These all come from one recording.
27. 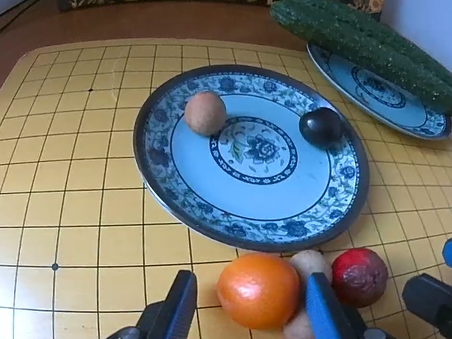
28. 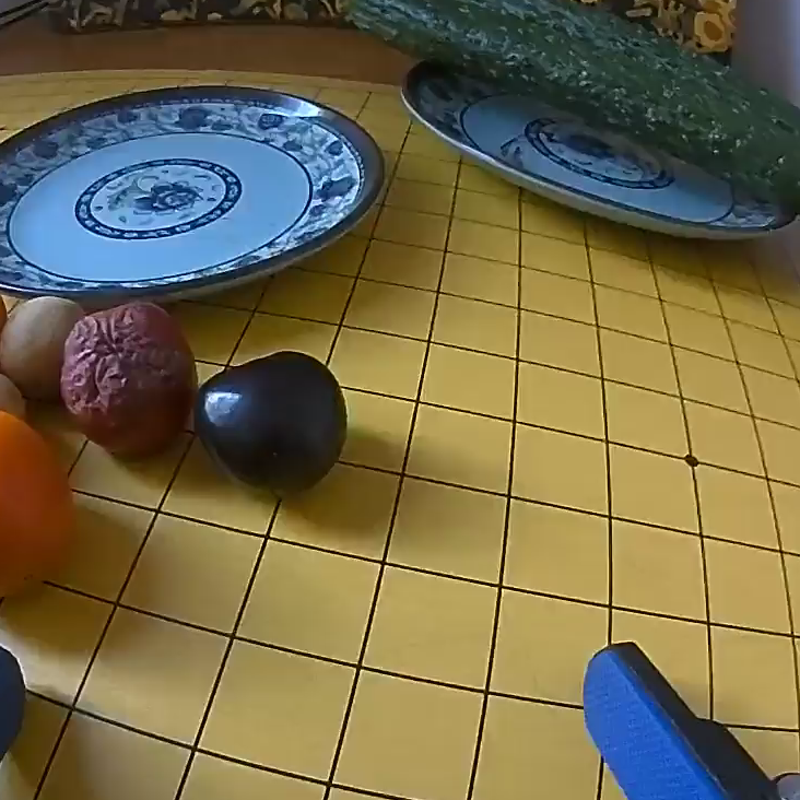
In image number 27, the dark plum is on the right.
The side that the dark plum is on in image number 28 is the left.
